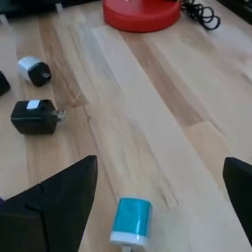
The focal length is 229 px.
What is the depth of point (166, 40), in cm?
38.5
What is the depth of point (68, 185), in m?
0.074
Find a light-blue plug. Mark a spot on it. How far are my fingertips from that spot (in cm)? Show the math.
Where the fingertips would meet: at (162, 166), depth: about 10.9 cm
Light-blue plug: at (130, 220), depth: about 17.8 cm
Ahead = object depth - fingertip depth = 17.8 - 10.9 = 6.9 cm
Right of the fingertips: about -1.8 cm
Down from the fingertips: about 5.5 cm
Total distance = sqrt(ahead^2 + right^2 + down^2) = sqrt(6.9^2 + (-1.8)^2 + 5.5^2) = 9.0 cm
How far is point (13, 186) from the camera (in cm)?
23.0
